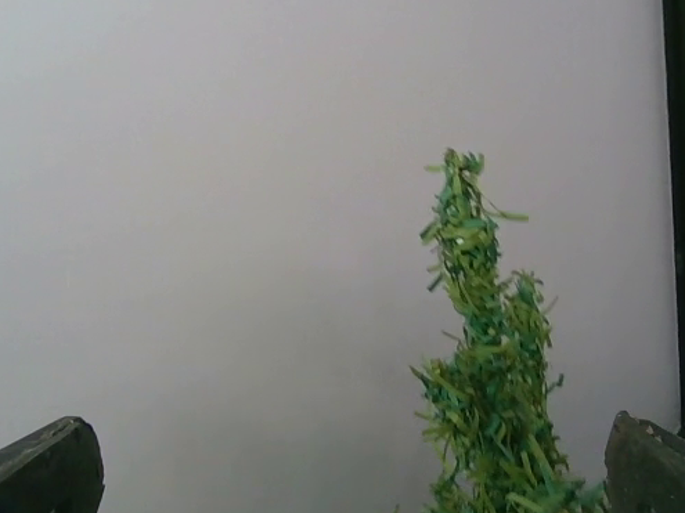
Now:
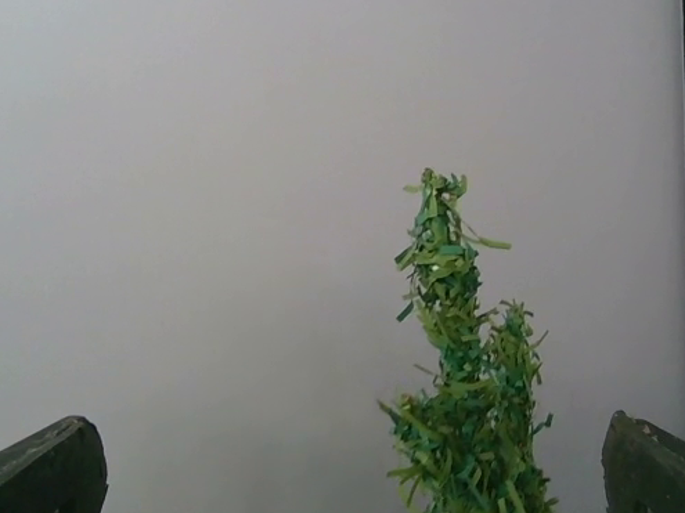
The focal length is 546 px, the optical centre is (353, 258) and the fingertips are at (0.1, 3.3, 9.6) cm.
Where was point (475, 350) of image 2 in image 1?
[497, 316]
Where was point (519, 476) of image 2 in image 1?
[538, 431]
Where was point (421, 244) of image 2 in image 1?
[445, 219]
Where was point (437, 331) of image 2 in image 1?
[463, 299]
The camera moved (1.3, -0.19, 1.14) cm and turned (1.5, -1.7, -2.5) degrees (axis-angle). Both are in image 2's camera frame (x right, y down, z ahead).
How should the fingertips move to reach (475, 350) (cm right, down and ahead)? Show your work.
Same point in image 1: (497, 316)
Lens distortion: small
Corrected for the turn = (497, 316) rotated by (-1.5, 1.7, 2.5) degrees = (512, 338)
Disparity in x = 512 − 475 = 37 px
Pixels from centre = 512 − 353 = 159 px
Depth = (focal length × move right − pixels from centre × move ahead) / disparity = (546 × 1.3 − 159 × 1.14) / 37 = (709.8 − 181.26) / 37 = 528.54 / 37 = 14.3 cm
Right of the camera = (x − centre x) × depth / focal length = (475 − 353) × 14.3 / 546 = 3.2 cm
Down from the camera = (y − centre y) × depth / focal length = (350 − 258) × 14.3 / 546 = 2.4 cm
Offset = (right, down, depth) − fingertips = (3.2, 2.4, 14.3) − (0.1, 3.3, 9.6) = (3.1, -0.9, 4.7) cm
Would the fingertips close on that exact spot? no
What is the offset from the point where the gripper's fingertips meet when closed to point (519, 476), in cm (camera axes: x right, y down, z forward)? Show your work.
Same point in image 1: (538, 431)
Lens distortion: small
Corrected for the turn = (538, 431) rotated by (-1.5, 1.7, 2.5) degrees = (550, 457)
Disparity in x = 550 − 519 = 31 px
Pixels from centre = 550 − 353 = 197 px
Depth = (focal length × move right − pixels from centre × move ahead) / disparity = (546 × 1.3 − 197 × 1.14) / 31 = (709.8 − 224.58) / 31 = 485.22 / 31 = 15.7 cm
Right of the camera = (x − centre x) × depth / focal length = (519 − 353) × 15.7 / 546 = 4.8 cm
Down from the camera = (y − centre y) × depth / focal length = (476 − 258) × 15.7 / 546 = 6.3 cm
Offset = (right, down, depth) − fingertips = (4.8, 6.3, 15.7) − (0.1, 3.3, 9.6) = (4.7, 3.0, 6.1) cm
Would the fingertips close on that exact spot? no
